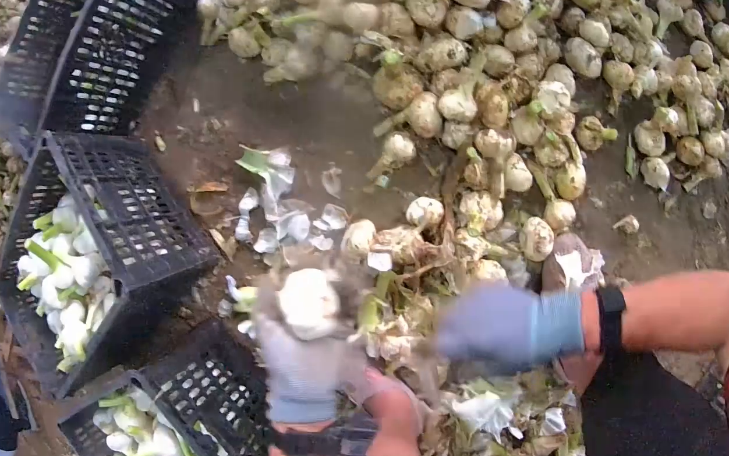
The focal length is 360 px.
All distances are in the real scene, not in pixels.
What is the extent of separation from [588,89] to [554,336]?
1.307ft

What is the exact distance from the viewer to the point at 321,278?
0.328m

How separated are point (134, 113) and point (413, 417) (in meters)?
0.722

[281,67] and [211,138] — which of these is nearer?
[281,67]

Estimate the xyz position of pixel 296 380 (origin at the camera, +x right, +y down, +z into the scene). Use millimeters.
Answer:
(-63, 144, 313)

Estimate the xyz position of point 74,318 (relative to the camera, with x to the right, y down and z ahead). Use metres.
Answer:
(-0.458, 0.141, 0.419)

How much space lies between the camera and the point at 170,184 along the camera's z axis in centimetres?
58.3

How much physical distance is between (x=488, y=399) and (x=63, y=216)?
29.16 inches

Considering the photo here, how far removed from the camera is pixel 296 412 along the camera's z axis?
0.311 metres

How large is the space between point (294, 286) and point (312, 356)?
0.073m

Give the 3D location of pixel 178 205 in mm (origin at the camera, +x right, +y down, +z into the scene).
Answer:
(-328, -42, 577)

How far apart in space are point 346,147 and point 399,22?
202 millimetres

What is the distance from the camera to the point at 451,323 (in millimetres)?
311

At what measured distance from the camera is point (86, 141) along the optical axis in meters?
0.428

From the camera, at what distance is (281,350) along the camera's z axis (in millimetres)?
311

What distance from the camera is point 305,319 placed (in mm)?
303

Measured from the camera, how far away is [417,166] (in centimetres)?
53.0

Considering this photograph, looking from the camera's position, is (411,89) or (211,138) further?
(211,138)

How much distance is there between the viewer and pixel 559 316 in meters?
0.277

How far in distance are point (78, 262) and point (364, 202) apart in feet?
1.506
